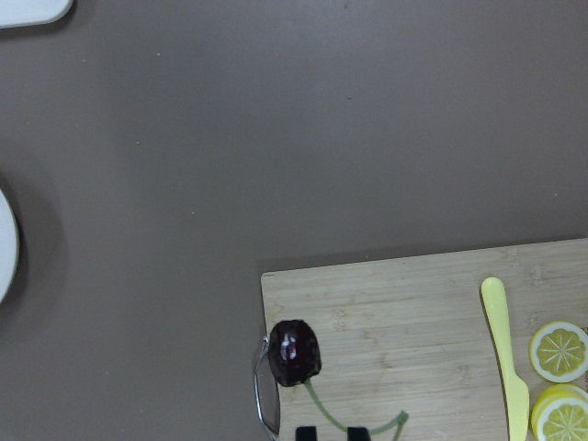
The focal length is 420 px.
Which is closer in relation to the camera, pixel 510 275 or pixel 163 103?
pixel 510 275

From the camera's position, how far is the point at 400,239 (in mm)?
431

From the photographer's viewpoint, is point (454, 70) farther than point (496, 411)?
Yes

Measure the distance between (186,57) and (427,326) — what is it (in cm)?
36.5

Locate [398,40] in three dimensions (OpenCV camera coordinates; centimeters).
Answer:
(10.6, -18.3, 43.6)

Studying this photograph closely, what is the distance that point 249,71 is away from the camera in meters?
0.440

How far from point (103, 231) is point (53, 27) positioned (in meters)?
0.224

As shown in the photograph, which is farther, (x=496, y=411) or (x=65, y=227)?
(x=65, y=227)

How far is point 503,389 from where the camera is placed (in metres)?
0.406

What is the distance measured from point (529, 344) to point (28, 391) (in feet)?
1.660

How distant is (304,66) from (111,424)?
418 millimetres

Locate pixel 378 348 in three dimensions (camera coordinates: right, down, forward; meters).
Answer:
(0.080, 0.126, 0.412)

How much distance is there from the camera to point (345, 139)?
435 mm

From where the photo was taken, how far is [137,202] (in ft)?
1.446

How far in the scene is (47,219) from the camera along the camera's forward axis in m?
0.444

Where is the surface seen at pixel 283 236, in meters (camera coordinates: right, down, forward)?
(-0.012, 0.018, 0.435)

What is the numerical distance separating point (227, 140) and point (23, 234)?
0.236 metres

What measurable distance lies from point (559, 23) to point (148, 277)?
1.624 ft

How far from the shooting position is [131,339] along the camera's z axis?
17.20 inches

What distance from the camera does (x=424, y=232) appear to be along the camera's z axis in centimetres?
43.0

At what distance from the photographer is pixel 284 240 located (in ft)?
1.425
